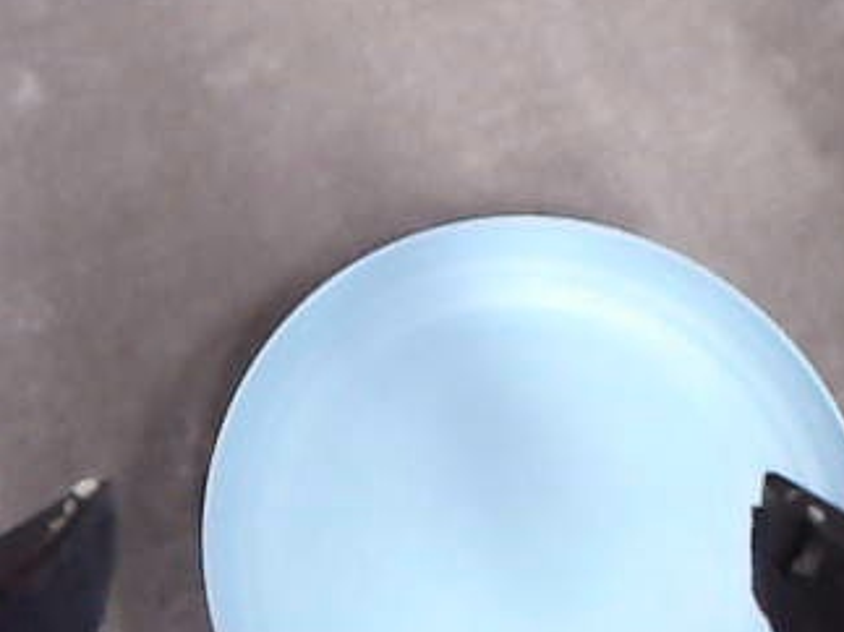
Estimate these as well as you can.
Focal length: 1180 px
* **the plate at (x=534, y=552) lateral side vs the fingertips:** right
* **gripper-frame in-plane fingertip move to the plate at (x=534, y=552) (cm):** right: 3.1, down: 14.0
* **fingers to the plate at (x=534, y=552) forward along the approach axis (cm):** 20.5
